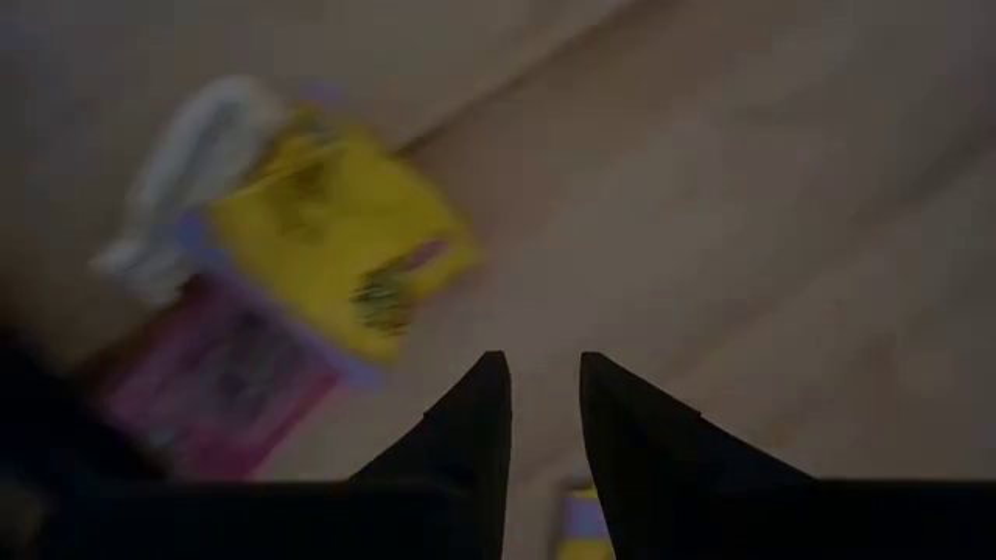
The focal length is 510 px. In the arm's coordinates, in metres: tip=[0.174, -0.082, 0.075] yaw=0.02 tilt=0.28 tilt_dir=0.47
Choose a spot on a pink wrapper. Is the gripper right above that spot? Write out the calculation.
Pink wrapper: at (234, 378)
Where the gripper would land: (475, 286)
Error right in the picture ~ -0.086 m
Error up in the picture ~ -0.027 m
Picture right, in the arm's axes = (cos(yaw), sin(yaw)) = (cos(0.02), sin(0.02)) = (1.000, 0.020)
Picture up, in the arm's axes = (-sin(yaw), cos(yaw)) = (-0.020, 1.000)
Move = error right * picture right + error up * picture up = -0.086 * (1.000, 0.020) + (-0.027) * (-0.020, 1.000) = (-0.085, -0.029) m
Target = tip + move = (0.174, -0.082) + (-0.085, -0.029) = (0.089, -0.111) m
Length of the move = sqrt((-0.085)**2 + (-0.029)**2) = 0.090 m
Lined up (within 0.02 m)? 0.090 >= 0.02, so no
